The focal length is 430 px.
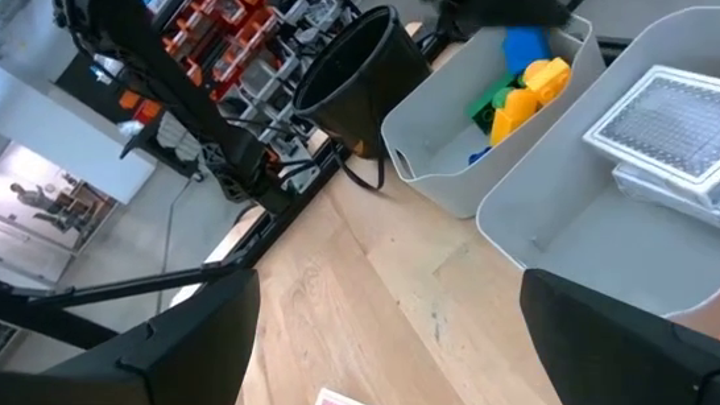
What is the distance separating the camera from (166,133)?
2579 millimetres

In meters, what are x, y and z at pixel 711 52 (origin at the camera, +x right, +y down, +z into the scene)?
(0.227, -0.097, 0.281)

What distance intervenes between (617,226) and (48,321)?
29.23 inches

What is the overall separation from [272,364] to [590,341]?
49.0 cm

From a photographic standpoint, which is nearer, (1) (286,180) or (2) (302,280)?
(2) (302,280)

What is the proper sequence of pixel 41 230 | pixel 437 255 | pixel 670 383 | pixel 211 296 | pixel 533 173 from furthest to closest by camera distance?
1. pixel 41 230
2. pixel 437 255
3. pixel 533 173
4. pixel 211 296
5. pixel 670 383

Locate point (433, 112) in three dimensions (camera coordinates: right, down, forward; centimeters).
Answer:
(8.2, -10.1, 48.4)

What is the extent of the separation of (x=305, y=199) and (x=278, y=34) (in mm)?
1703

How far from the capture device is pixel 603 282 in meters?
0.294

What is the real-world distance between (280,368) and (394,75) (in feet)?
1.202

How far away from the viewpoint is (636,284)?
27.9 centimetres

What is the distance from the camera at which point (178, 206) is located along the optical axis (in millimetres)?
4487

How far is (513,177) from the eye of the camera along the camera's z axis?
0.305 meters

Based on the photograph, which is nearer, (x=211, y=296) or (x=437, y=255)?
(x=211, y=296)

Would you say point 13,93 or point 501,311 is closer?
point 501,311

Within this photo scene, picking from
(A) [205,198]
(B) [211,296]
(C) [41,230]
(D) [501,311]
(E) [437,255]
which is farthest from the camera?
(C) [41,230]

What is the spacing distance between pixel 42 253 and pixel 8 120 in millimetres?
1490

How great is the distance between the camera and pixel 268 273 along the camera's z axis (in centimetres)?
64.9

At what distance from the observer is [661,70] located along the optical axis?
28.7 centimetres

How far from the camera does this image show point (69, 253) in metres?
4.806

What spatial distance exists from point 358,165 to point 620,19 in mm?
1582

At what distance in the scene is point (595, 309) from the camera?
7.9 centimetres

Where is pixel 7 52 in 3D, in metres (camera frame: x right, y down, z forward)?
(-3.367, -1.436, 3.969)
